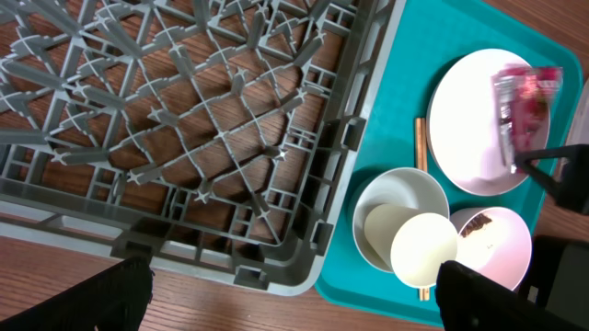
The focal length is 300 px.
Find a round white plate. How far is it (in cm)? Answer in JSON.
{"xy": [463, 130], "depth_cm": 38.7}
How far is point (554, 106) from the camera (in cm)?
42.7
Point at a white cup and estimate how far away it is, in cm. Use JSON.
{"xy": [409, 234], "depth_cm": 28.8}
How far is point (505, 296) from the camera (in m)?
0.069
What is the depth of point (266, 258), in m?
0.291
